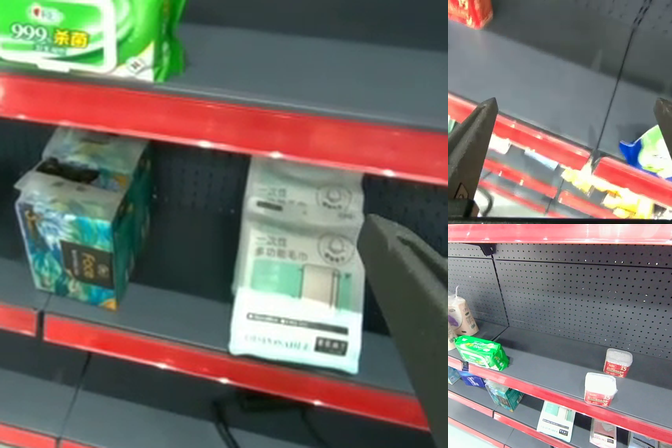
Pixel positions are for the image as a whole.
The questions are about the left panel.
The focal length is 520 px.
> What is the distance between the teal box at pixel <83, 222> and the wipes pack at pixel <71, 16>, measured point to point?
28.2 cm
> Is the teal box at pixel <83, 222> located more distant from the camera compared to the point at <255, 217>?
nope
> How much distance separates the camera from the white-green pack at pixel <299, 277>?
75.9 cm
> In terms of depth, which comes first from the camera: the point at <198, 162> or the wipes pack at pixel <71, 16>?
the wipes pack at pixel <71, 16>
